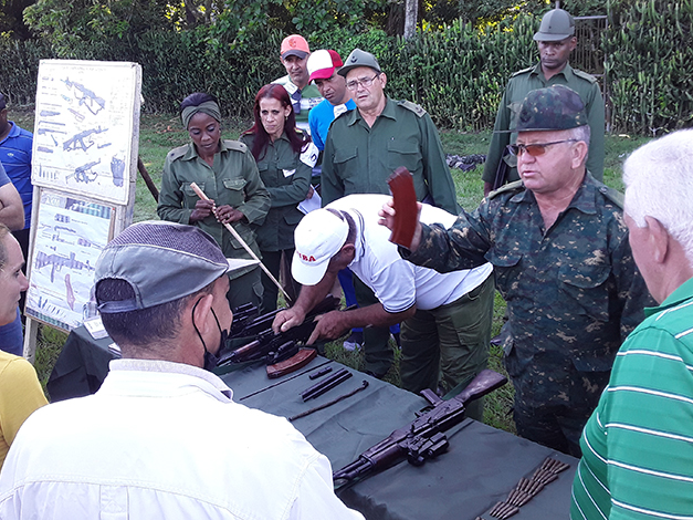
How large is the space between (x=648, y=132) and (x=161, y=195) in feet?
29.6

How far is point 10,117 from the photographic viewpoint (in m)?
17.9

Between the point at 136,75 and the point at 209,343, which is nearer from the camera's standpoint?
the point at 209,343

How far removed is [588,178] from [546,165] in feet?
0.70

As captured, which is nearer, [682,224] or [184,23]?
[682,224]

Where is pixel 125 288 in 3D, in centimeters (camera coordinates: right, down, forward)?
(-47, 6, 128)

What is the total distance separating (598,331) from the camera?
93.9 inches

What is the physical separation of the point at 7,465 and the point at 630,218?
1410 millimetres

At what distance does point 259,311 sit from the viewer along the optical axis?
4.14m

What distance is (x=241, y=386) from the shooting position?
9.18 ft

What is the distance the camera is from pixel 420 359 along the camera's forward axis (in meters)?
3.65

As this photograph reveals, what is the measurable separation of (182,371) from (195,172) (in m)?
3.30

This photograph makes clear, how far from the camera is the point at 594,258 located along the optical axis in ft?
7.59

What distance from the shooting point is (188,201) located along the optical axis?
4.37 meters

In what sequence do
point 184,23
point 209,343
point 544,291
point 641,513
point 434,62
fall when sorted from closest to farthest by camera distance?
point 641,513 < point 209,343 < point 544,291 < point 434,62 < point 184,23

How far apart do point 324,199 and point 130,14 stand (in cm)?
1521

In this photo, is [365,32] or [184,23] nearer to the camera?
[365,32]

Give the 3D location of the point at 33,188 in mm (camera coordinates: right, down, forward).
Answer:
(-2373, -541, 4560)

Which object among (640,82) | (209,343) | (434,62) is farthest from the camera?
(434,62)

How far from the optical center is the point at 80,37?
16.7m

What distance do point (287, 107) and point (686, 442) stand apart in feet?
13.2

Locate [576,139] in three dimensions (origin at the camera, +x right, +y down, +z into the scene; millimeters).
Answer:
(875, -457, 2346)

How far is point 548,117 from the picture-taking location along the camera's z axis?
7.59ft
